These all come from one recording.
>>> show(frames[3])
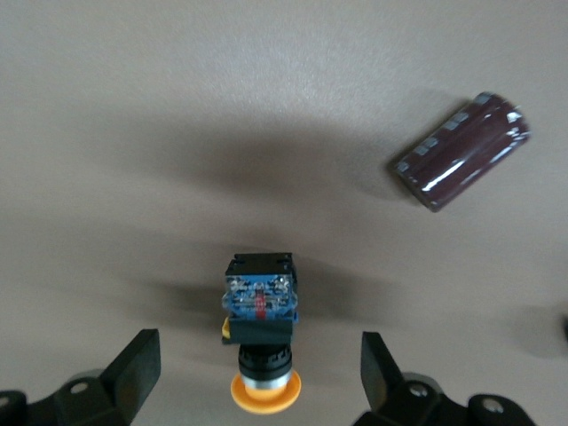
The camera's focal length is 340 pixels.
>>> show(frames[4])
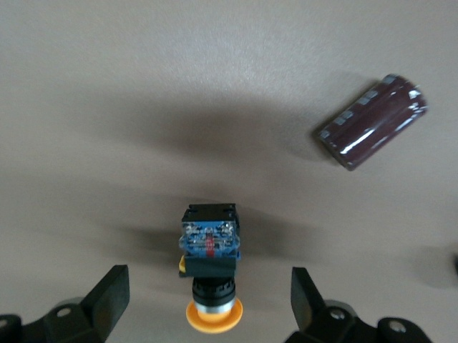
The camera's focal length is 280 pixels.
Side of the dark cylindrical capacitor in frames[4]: right.
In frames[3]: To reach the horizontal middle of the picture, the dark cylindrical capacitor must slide left.
